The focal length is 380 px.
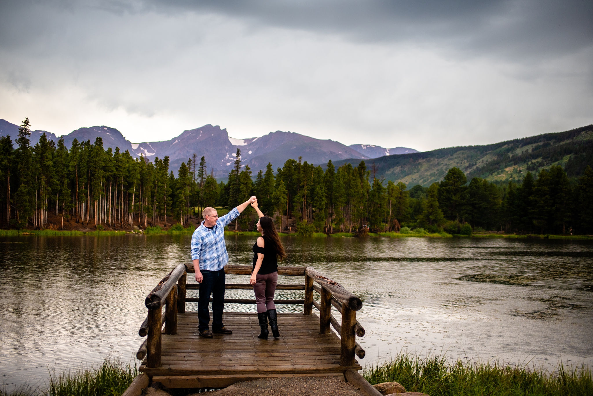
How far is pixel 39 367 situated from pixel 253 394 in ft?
21.9

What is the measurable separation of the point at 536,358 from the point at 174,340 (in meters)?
10.1

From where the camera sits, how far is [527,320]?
15.5 metres

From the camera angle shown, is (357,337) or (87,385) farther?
(357,337)

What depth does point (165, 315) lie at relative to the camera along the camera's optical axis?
24.2 feet

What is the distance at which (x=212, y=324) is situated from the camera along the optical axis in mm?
8234

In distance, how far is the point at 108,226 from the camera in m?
73.5

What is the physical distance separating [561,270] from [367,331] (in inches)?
1041

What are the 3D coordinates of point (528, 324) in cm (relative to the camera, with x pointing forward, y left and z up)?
(1488, -903, -490)

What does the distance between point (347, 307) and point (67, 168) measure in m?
78.8

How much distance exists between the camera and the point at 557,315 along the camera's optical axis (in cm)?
1641

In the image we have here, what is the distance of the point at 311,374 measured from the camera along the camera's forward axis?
614 cm

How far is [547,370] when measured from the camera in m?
9.73

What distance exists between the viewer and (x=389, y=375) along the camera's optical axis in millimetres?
8422

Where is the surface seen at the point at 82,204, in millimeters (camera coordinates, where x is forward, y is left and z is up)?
(70062, 39180, -1245)

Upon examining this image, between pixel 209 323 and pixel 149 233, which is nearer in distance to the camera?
pixel 209 323

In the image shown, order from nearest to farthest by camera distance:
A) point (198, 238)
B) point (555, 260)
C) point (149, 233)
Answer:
point (198, 238) → point (555, 260) → point (149, 233)

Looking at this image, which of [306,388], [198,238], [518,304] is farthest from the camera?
[518,304]

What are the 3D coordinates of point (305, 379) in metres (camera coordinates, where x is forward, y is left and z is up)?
(6.02, -0.13, -2.85)

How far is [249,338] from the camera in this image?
24.8 feet

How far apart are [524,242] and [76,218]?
277ft

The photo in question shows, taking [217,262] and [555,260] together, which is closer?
[217,262]

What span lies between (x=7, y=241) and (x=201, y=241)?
48459 mm
